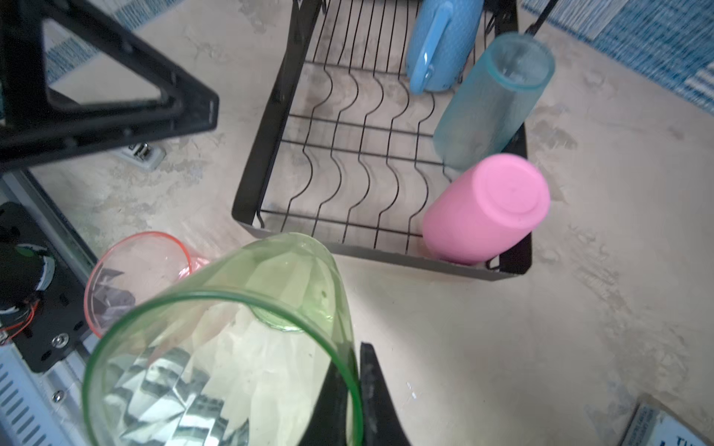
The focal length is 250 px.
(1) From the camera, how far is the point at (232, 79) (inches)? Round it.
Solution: 15 inches
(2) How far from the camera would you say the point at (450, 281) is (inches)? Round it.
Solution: 12 inches
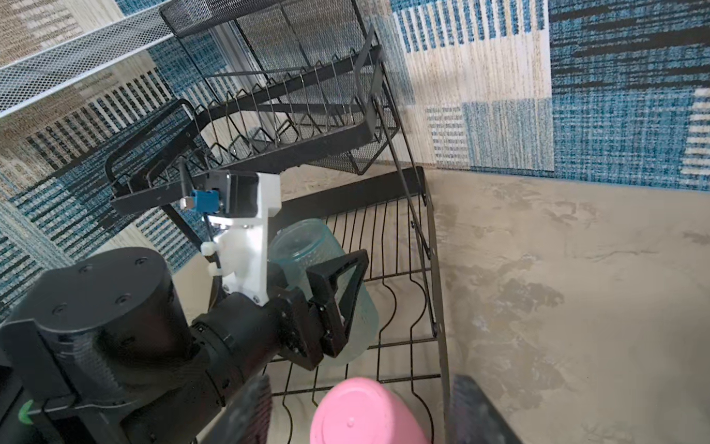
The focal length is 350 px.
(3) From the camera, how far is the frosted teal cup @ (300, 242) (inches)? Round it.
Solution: 13 inches
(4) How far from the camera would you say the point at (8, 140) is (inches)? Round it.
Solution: 22 inches
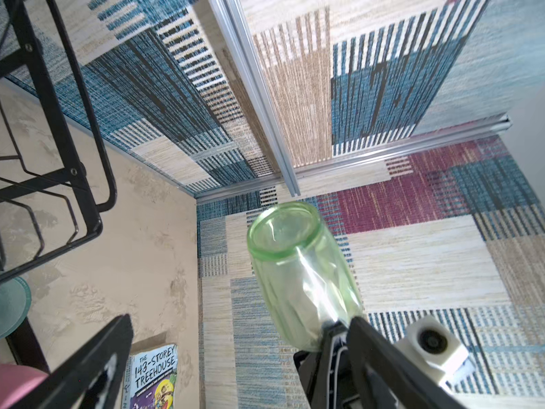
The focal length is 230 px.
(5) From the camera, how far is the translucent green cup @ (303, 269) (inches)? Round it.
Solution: 7 inches
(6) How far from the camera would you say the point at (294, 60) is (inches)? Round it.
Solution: 16 inches
